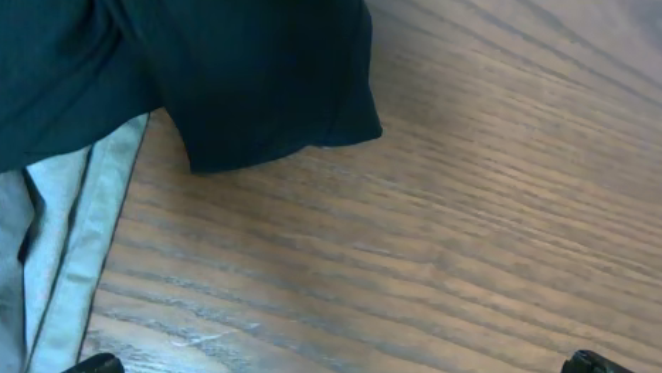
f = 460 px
<question>Distance of the point at column 272, row 359 from the lens? (Unit: metres) Format: JSON</question>
<answer>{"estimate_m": 0.217}</answer>
<question>Give the depth of the point at column 217, row 75 relative to the camera. (Unit: metres) Format: JSON</question>
<answer>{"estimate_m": 0.196}</answer>
<question>camera to the point at column 654, row 308 distance pls
(Unit: metres) Format: JSON</question>
<answer>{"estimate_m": 0.263}</answer>
<question>Range to the point at column 312, row 114? (Unit: metres) Format: JSON</question>
<answer>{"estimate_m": 0.211}</answer>
<question>Tell me the distance from the camera to the point at column 516, row 335. (Unit: metres) Format: JSON</question>
<answer>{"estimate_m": 0.244}</answer>
<question>How far away from the viewer does the point at column 486, row 99 sit? (Unit: metres) Format: JSON</question>
<answer>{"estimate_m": 0.256}</answer>
